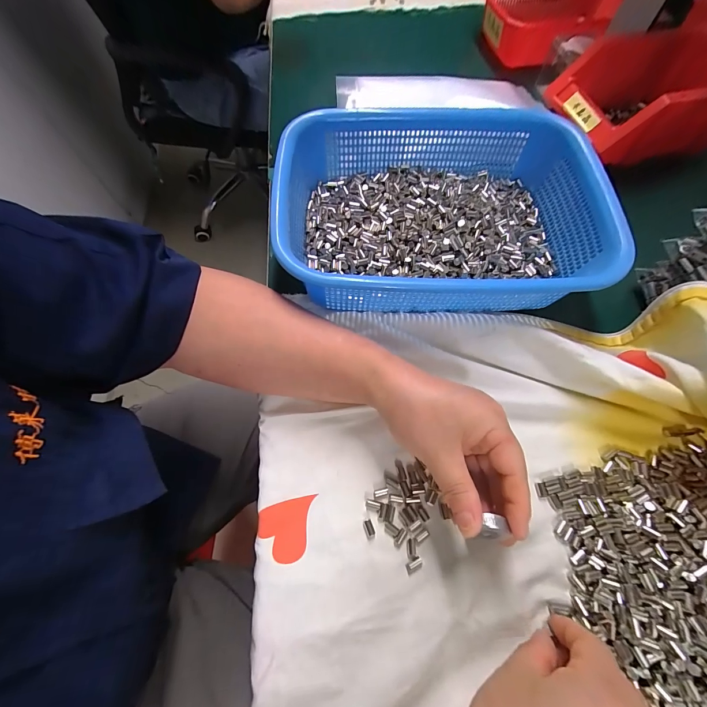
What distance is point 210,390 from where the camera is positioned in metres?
0.417

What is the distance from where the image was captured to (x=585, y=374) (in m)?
0.258

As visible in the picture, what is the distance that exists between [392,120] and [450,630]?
0.430 metres

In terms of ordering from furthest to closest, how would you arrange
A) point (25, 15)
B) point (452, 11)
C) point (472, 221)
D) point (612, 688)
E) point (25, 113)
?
point (25, 113) → point (25, 15) → point (452, 11) → point (472, 221) → point (612, 688)

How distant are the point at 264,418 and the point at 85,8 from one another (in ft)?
3.277

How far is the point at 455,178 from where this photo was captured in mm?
350

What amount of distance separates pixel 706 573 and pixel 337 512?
25.2 cm

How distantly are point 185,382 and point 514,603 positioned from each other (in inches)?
15.65

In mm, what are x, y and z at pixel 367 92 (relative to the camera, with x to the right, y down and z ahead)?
(18, -343, 423)

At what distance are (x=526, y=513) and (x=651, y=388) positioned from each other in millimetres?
136

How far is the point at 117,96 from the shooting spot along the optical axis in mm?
849

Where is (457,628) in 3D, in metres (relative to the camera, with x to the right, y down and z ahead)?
(0.068, 0.180, 0.211)

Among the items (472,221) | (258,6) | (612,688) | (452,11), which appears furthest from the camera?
(258,6)

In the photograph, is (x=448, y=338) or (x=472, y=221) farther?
(x=472, y=221)

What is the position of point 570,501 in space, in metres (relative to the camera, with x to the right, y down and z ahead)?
(0.165, 0.113, 0.245)

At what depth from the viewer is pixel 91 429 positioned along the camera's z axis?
8.24 inches

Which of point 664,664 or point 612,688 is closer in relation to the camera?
point 612,688

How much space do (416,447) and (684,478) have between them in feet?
0.738

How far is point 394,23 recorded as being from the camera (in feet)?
1.777

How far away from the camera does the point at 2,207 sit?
18.0cm

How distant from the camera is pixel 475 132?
0.323 metres

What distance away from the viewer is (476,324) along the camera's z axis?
27.3 cm

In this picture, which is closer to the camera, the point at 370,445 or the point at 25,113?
the point at 370,445
